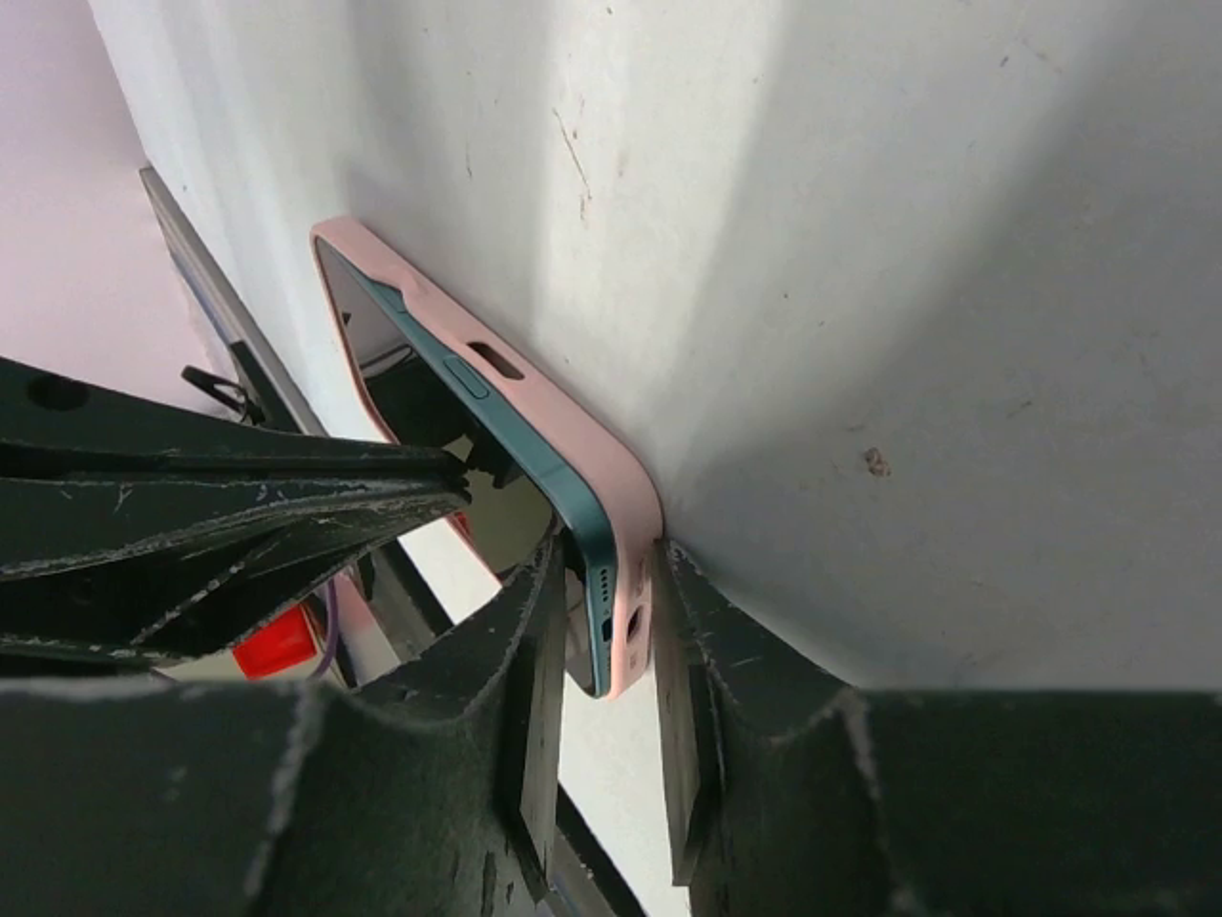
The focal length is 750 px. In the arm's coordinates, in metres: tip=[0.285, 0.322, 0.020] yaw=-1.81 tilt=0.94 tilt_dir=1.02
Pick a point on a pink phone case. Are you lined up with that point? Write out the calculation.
Pink phone case: pixel (613, 472)
Where the gripper would land if it went straight down: (613, 548)
Offset right in the image ~ -0.003 m
Offset up in the image ~ 0.016 m
Image right, in the arm's axes = (cos(yaw), sin(yaw)) = (cos(-1.81), sin(-1.81)) = (-0.237, -0.972)
Image up, in the arm's axes = (-sin(yaw), cos(yaw)) = (0.972, -0.237)
Move = offset right * image right + offset up * image up = -0.003 * (-0.237, -0.972) + 0.016 * (0.972, -0.237) = (0.016, -0.001) m
Goal = tip + move = (0.285, 0.322) + (0.016, -0.001) = (0.301, 0.321) m
Length of the move = sqrt(0.016**2 + (-0.001)**2) = 0.016 m
Lined up (within 0.02 m)? 0.016 < 0.02, so yes
